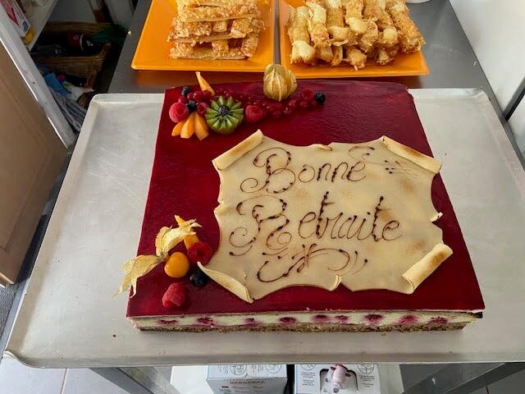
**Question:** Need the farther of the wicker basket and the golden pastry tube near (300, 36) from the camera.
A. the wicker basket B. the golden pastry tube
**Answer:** A

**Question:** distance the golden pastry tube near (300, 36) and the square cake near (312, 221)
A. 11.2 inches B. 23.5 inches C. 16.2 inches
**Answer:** C

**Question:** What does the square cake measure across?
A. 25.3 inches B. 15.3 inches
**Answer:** B

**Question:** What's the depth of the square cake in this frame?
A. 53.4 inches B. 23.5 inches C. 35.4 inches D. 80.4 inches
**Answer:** C

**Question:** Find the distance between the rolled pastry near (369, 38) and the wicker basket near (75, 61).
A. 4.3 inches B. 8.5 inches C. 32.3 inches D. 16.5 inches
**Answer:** C

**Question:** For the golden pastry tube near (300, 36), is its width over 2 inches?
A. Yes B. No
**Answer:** B

